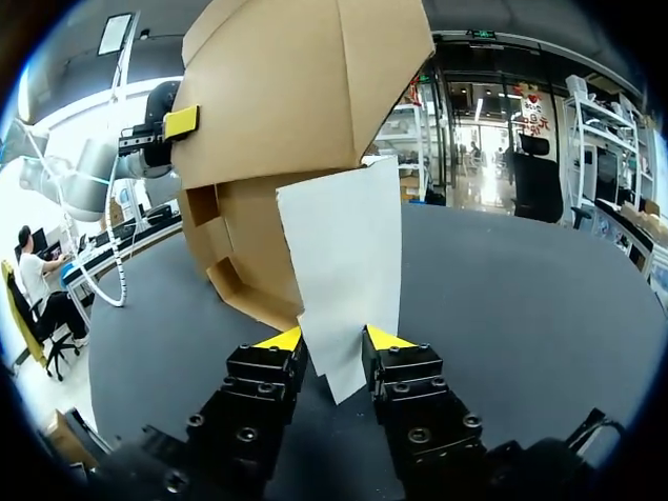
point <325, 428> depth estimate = 0.101 m.
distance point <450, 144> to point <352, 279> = 2.774 m.
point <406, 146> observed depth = 2.539 m.
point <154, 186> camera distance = 2.098 m.
